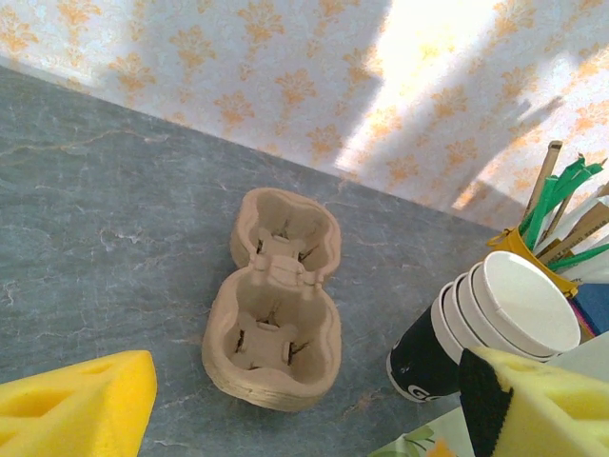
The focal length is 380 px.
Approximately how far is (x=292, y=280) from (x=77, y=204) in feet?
0.768

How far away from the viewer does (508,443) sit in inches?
2.81

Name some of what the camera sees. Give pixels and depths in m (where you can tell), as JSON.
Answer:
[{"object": "brown pulp cup carriers", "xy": [275, 323], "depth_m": 0.339}, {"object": "dark band", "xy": [424, 353]}, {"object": "bag", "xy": [420, 442], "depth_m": 0.263}]

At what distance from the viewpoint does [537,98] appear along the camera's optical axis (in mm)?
537

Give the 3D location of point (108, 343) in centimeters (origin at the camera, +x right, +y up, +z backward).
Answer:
(-15.5, -9.2, -30.2)

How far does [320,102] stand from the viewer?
536 millimetres

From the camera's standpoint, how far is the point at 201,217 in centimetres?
42.7

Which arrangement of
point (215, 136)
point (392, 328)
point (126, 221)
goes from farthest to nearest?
point (215, 136) → point (392, 328) → point (126, 221)

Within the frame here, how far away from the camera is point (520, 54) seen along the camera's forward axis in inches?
19.38

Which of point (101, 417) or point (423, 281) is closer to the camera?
point (101, 417)

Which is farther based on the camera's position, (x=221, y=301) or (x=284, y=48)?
(x=284, y=48)

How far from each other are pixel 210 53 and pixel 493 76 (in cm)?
38.5

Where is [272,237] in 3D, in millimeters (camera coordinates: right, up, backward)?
(-30, -9, -410)

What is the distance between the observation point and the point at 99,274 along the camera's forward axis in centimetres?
33.6

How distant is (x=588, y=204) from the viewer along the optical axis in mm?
413

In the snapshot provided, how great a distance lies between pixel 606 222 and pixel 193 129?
0.547 meters

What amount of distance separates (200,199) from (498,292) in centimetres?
32.6

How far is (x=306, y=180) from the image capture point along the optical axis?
554 millimetres
